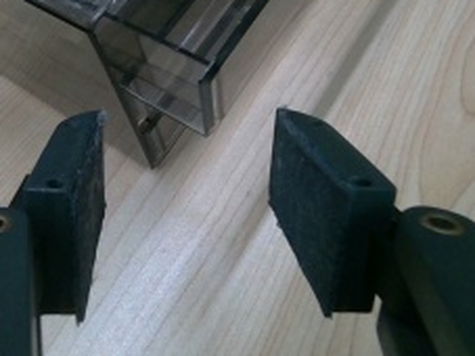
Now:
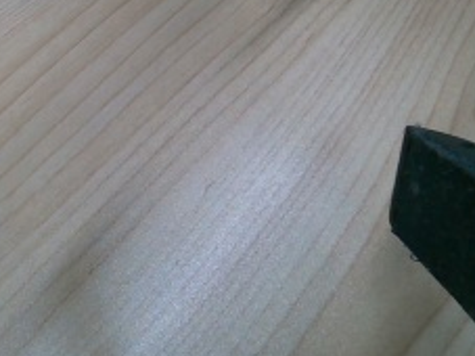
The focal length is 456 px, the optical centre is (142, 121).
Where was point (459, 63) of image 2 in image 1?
hidden
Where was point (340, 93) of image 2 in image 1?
[273, 292]
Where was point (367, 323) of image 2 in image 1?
out of view
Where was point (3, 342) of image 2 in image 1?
out of view
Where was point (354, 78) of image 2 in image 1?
[283, 276]
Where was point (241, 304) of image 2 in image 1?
out of view
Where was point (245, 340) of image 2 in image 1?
out of view
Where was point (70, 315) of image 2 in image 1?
out of view
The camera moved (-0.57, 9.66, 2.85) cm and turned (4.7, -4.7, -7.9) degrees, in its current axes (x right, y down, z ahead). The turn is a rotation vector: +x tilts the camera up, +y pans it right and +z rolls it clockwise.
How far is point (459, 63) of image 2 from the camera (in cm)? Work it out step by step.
Same point in image 1: hidden, so can't triangulate
Estimated depth ≈ 13.6 cm
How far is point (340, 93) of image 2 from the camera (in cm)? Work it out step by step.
Same point in image 1: (273, 292)
Lens distortion: small
Corrected for the turn = (273, 292) rotated by (-4.7, 4.7, 7.9) degrees = (291, 362)
Disparity in y = 362 - 93 = 269 px
Pixels from centre = 362 - 121 = 241 px
Depth = (focal length · move down - pixels from centre · move ahead) / disparity = (456 · 9.66 - 241 · 2.85) / 269 = (4404.96 - 686.85) / 269 = 3718.11 / 269 = 13.8 cm
